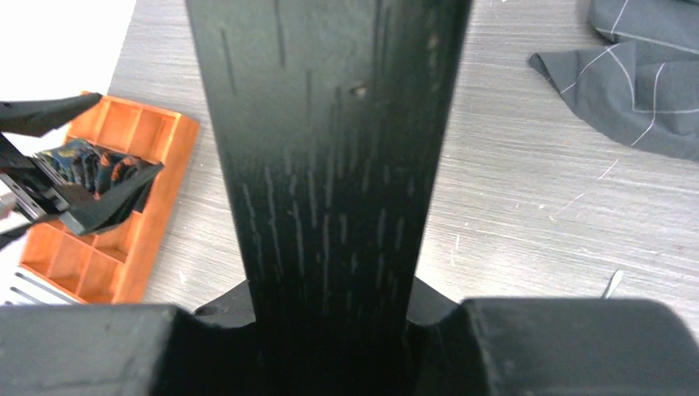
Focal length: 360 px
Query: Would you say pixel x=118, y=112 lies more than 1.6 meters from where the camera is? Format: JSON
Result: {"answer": false}
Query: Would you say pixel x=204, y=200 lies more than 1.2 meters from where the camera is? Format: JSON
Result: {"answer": false}
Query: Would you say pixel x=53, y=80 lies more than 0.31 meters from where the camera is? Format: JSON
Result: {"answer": true}
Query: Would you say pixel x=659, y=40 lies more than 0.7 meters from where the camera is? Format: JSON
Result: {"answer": false}
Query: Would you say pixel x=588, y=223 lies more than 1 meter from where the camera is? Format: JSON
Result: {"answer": false}
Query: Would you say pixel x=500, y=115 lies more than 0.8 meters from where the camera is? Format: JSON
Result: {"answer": false}
